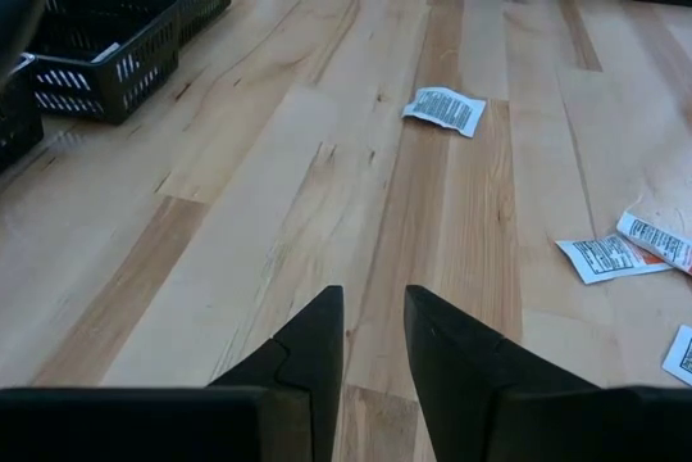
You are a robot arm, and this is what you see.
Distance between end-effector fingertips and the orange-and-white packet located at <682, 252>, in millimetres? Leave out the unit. 219
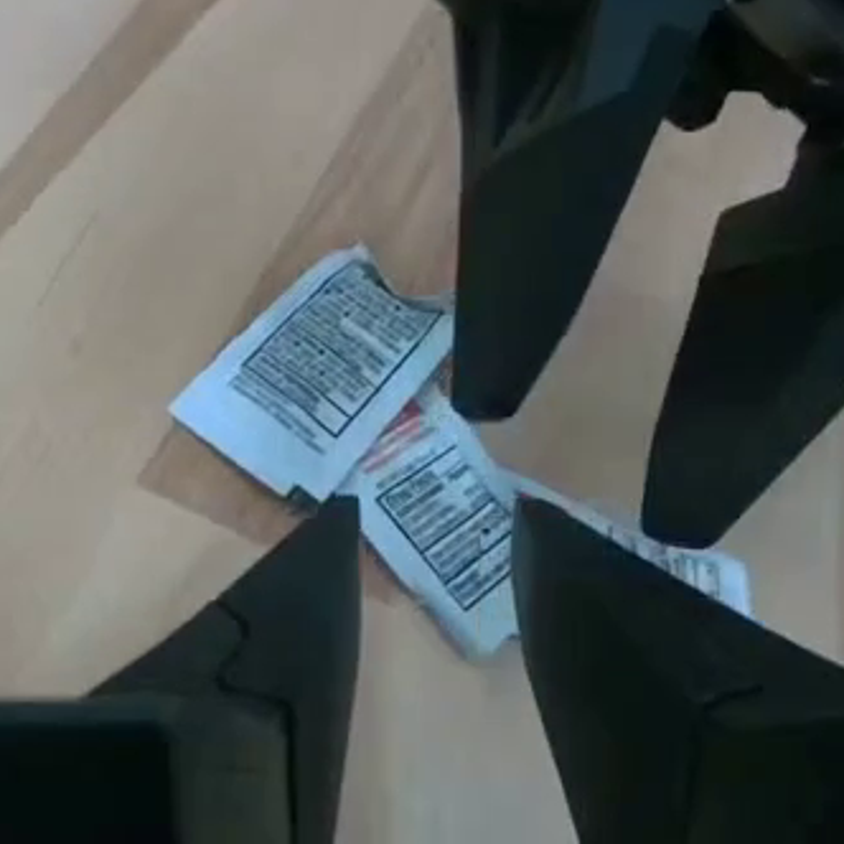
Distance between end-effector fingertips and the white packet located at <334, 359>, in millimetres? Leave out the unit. 50
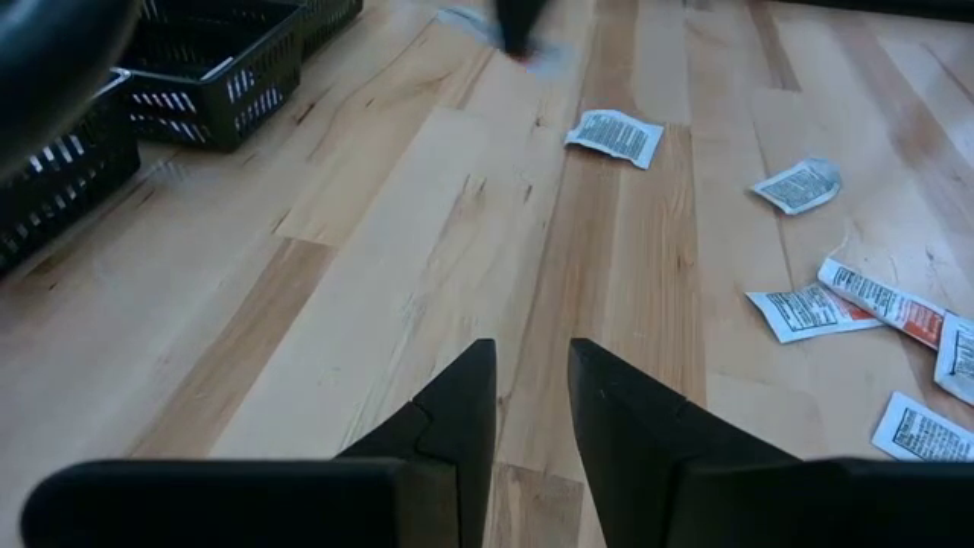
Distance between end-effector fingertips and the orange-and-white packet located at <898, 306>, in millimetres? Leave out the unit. 220
